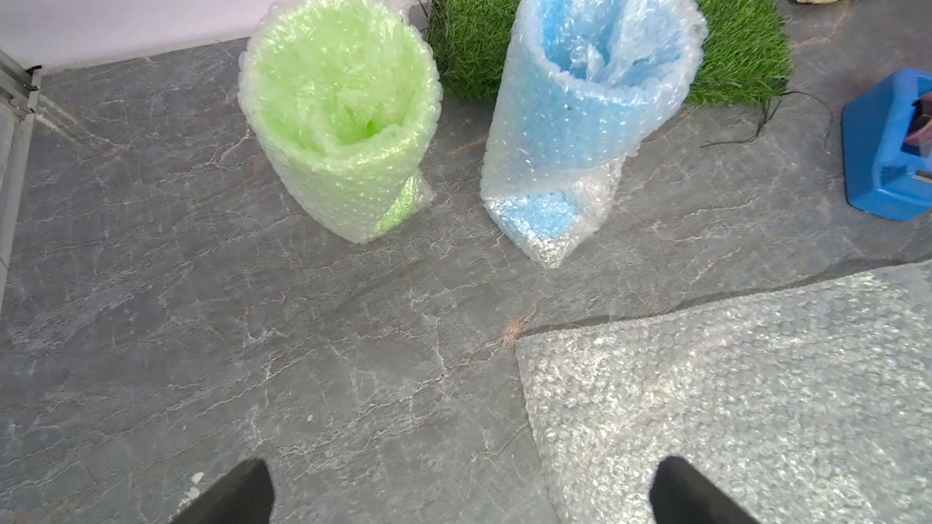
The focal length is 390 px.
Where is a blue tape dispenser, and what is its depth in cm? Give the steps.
Location: (881, 158)
Endpoints: (890, 219), (908, 68)
Apparent size = √((908 − 890)² + (219 − 68)²) = 152 px
Physical size ≈ 12.4 cm
Distance from the camera = focal length × physical size ÷ apparent size = 390 × 12.4 ÷ 152 = 31.8 cm
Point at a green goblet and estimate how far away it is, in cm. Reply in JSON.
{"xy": [340, 116], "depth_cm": 21.8}
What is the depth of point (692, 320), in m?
0.319
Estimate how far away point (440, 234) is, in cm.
34.8
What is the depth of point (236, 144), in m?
0.383
